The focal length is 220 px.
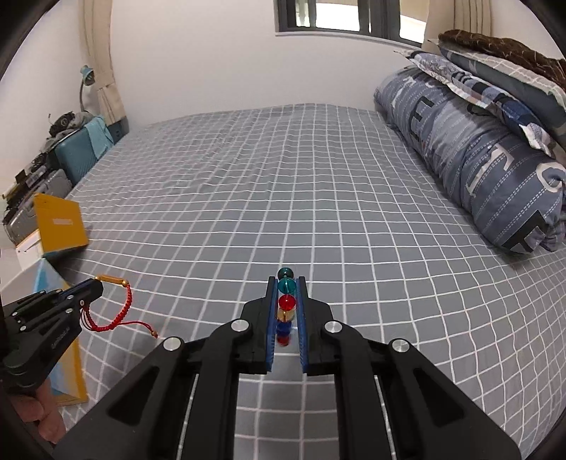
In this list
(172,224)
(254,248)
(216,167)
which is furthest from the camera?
(216,167)

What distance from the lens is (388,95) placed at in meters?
0.69

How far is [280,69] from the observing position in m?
0.80

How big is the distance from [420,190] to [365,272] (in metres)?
0.35

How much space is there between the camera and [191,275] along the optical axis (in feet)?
1.09

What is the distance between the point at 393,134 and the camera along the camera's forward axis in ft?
2.42

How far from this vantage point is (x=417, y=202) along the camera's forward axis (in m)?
0.47

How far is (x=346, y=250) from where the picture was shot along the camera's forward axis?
0.36 m

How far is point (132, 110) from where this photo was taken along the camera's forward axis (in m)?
0.91

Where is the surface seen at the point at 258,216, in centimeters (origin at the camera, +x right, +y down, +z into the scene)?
(-6.4, -3.0, 44.8)

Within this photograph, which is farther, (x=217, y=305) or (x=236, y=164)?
(x=236, y=164)

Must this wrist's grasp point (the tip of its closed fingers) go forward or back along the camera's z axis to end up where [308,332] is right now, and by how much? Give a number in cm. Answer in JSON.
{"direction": "back", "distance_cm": 6.0}

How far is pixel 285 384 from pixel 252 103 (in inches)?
42.73

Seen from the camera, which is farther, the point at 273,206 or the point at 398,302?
the point at 273,206

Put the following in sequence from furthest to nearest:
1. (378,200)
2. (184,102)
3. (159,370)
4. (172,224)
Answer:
(184,102), (378,200), (172,224), (159,370)

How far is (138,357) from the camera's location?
8.43 inches

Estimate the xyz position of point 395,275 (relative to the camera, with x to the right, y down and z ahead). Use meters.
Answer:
(0.170, 0.072, 0.313)

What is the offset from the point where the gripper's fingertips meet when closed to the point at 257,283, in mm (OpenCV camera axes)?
(-48, 43, 189)

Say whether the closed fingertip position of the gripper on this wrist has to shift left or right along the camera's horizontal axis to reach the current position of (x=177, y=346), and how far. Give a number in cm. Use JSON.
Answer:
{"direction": "left", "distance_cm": 3.6}

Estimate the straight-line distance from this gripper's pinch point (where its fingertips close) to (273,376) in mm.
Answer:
160

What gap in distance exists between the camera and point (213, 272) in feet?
1.10

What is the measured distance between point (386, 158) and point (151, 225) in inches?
27.82

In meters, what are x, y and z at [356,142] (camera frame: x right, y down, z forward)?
(0.237, -0.311, 0.698)

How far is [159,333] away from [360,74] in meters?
1.14

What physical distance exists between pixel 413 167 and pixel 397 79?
0.42 m

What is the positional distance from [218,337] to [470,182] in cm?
54.4

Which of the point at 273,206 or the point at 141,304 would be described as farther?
the point at 273,206
